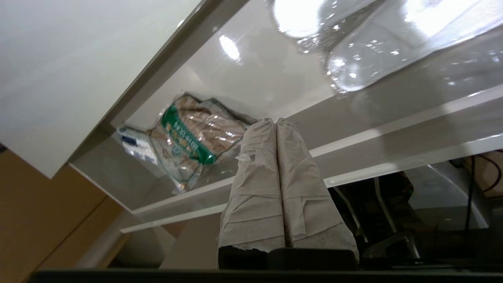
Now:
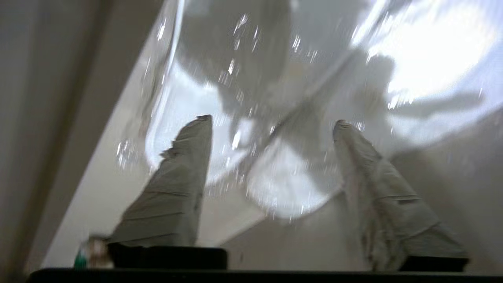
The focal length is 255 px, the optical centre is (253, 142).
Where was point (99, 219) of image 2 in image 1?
[198, 72]
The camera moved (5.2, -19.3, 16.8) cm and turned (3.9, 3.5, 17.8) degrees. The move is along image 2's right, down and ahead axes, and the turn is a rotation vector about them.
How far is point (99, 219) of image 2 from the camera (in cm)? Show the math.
Same point in image 1: (198, 72)
Lens distortion: small
Without the rotation = (198, 72) rotated by (-3.9, -3.5, -17.8) degrees = (166, 112)
Disparity in y = 112 - 219 = -107 px
Pixels from centre = 112 - 142 = -30 px
Depth = (focal length × move down - pixels from centre × move ahead) / disparity = (255 × (-19.3) - (-30) × 16.8) / (-107) = (-4921.5 - (-504)) / (-107) = -4417.5 / (-107) = 41.3 cm
